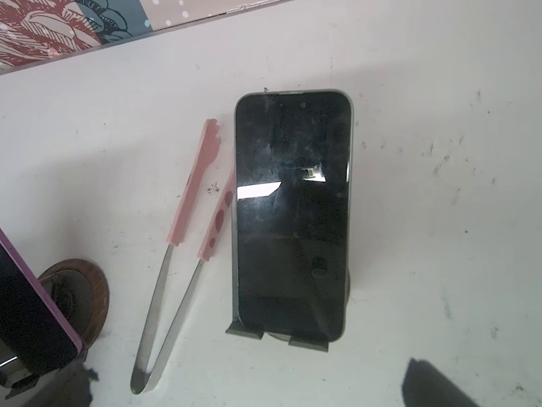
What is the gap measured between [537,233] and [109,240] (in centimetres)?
38.3

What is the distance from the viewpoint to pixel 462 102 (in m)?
0.324

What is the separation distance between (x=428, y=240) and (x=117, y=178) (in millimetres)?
319

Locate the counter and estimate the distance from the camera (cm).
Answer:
(490, 258), 26.9 cm

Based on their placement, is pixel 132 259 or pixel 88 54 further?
pixel 88 54

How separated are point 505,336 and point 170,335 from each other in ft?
0.841

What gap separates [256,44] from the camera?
398mm

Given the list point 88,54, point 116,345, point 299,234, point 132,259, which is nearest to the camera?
point 299,234

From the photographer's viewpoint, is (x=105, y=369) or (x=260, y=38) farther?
(x=260, y=38)

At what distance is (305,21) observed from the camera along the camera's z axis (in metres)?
0.400

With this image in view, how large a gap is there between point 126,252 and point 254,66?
0.246m

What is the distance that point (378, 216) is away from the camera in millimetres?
295

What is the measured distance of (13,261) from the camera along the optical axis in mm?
223

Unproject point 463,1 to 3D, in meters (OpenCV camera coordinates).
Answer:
(0.215, -0.213, 0.371)

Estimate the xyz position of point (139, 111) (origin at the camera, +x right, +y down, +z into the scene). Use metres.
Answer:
(-0.164, -0.108, 0.389)

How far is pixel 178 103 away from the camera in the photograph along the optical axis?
0.383 metres

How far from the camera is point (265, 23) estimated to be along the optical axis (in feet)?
1.344

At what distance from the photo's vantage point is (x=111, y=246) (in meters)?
0.325
